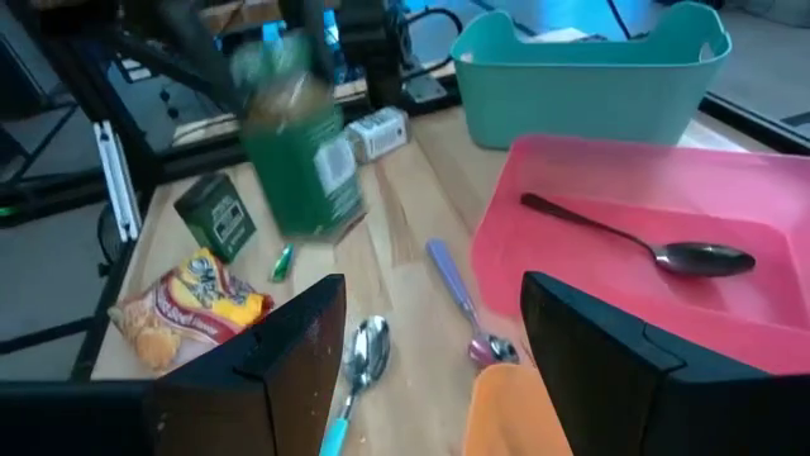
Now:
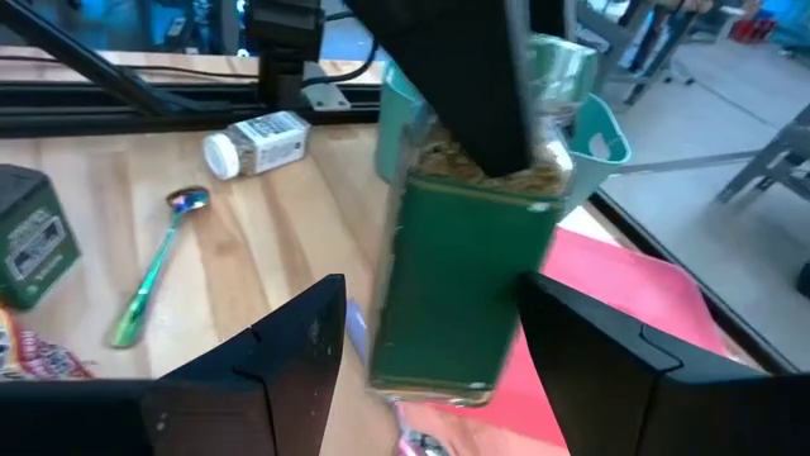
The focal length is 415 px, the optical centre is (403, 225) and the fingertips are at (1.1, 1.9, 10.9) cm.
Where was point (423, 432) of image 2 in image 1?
[495, 335]
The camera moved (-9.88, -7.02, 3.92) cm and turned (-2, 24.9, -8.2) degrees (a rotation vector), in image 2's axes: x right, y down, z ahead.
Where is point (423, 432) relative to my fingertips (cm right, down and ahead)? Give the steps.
Match in image 1: (495, 335)
Lens distortion: small
Without the rotation = (495, 335) rotated by (2, -24.9, 8.2) degrees = (297, 319)
Parallax in x = 297 - 423 = -126 px
Pixels from centre = 297 - 403 = -106 px
Depth = (focal length * move right - pixels from centre * move ahead) / parallax = (415 * (-9.88) - (-106) * 3.92) / (-126) = (-4100.2 - (-415.52)) / (-126) = -3684.68 / (-126) = 29.2 cm
Right of the camera = (x - centre x) * depth / focal length = (423 - 403) * 29.2 / 415 = 1.4 cm
Down from the camera = (y - centre y) * depth / focal length = (432 - 225) * 29.2 / 415 = 14.6 cm
Offset = (right, down, depth) - fingertips = (1.4, 14.6, 29.2) - (1.1, 1.9, 10.9) = (0.3, 12.7, 18.3) cm
Would closing now pinch that exact spot? no
